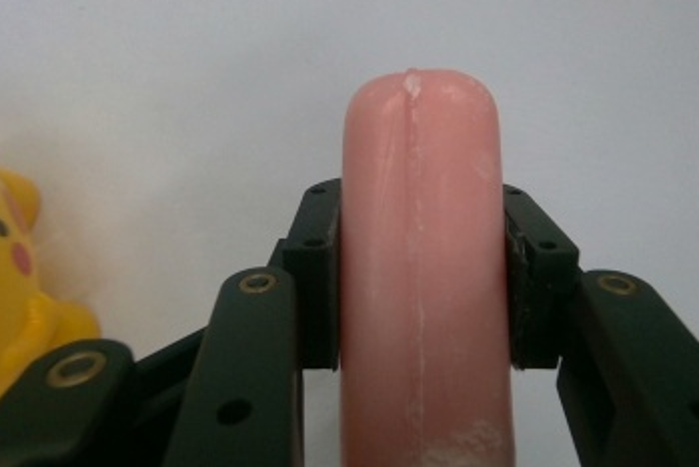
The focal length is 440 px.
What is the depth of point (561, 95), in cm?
20.3
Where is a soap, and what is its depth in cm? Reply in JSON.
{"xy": [423, 317], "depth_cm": 7.4}
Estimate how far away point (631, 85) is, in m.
0.207
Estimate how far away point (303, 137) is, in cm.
18.8
